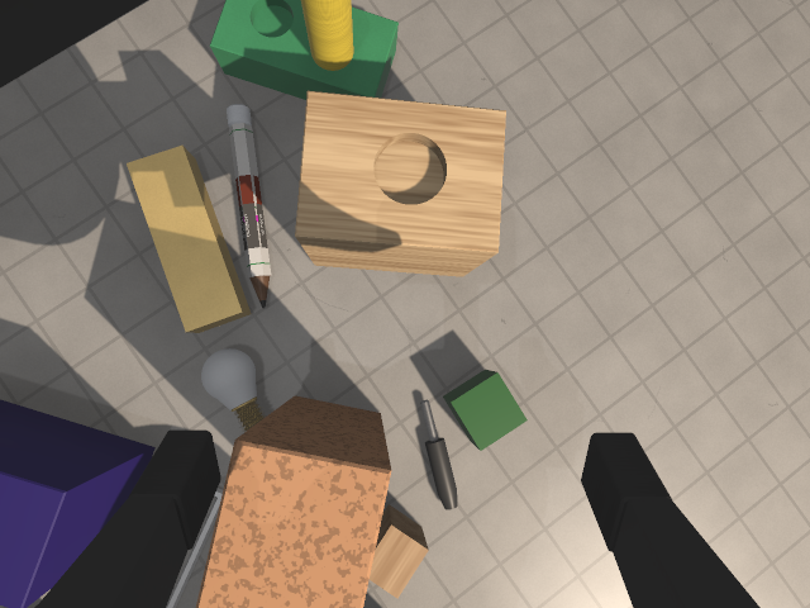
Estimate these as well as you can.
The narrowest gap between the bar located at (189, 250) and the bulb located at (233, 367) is 1 centimeter.
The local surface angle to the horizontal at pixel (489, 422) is 0°.
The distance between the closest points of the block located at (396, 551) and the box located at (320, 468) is 1 centimeter.
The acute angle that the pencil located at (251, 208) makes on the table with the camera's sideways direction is 82°.
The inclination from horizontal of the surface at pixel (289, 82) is 90°.
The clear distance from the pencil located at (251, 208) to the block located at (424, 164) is 2 centimeters.
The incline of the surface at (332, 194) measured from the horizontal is 0°.
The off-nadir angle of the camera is 6°.
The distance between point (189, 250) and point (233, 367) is 5 centimeters.
